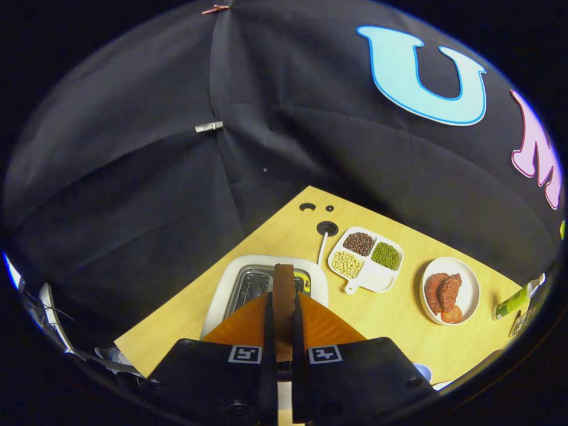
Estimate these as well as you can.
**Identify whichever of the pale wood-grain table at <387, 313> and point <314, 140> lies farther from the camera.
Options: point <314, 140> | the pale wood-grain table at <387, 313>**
point <314, 140>

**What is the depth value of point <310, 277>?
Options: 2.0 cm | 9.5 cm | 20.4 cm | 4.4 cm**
20.4 cm

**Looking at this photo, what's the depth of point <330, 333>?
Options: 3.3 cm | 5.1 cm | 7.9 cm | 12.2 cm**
7.9 cm

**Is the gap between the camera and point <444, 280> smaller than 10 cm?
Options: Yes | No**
No

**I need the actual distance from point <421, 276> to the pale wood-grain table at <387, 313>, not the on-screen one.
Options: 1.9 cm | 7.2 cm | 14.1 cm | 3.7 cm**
14.1 cm

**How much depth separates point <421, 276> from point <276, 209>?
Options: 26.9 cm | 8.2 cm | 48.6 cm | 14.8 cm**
48.6 cm

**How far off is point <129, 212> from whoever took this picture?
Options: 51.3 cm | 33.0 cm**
51.3 cm

